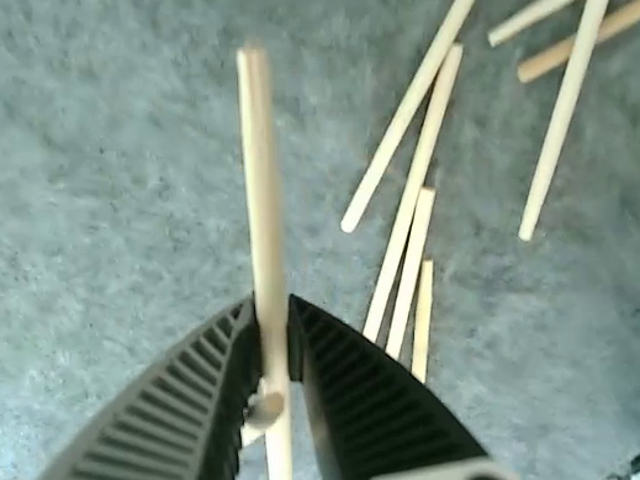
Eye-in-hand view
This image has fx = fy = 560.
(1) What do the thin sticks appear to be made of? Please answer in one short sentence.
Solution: They appear to be made of wood.
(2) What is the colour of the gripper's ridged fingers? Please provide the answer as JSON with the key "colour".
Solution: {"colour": "black"}
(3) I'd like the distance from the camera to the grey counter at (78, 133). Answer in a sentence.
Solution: The grey counter at (78, 133) sits about 0.205 meters away.
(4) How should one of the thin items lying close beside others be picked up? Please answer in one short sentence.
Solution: Close the gripper gently across its narrow width at a spot clear of its neighbours.
